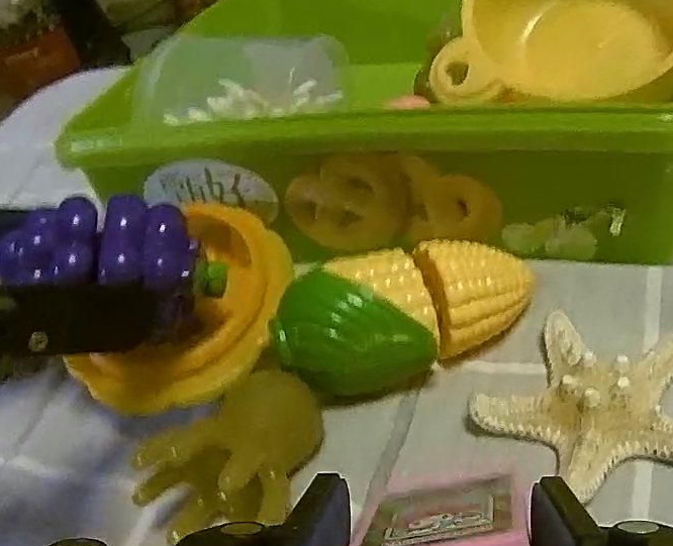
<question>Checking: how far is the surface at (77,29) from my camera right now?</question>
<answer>49.9 inches</answer>
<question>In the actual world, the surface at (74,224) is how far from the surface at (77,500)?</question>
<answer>3.5 inches</answer>
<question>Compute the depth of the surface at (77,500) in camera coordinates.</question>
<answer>8.9 inches</answer>
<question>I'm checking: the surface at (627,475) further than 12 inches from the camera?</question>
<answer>no</answer>
